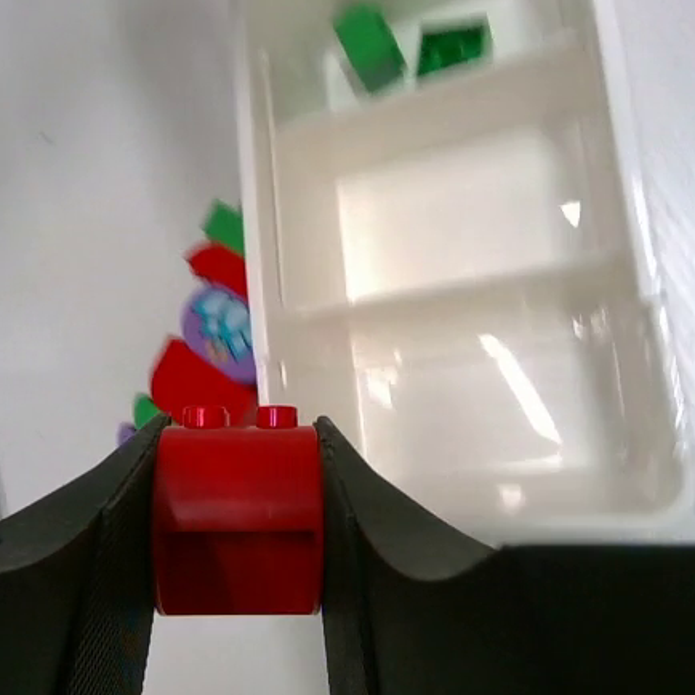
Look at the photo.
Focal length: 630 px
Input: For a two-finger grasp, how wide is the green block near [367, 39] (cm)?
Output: Approximately 2.5 centimetres.
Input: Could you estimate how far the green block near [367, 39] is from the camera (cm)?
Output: Approximately 31.0 centimetres.
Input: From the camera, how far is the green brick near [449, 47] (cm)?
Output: Approximately 30.2 centimetres.
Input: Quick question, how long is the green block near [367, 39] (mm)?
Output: Approximately 40 millimetres.
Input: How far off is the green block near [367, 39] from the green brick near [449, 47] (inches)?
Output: Approximately 1.6 inches.
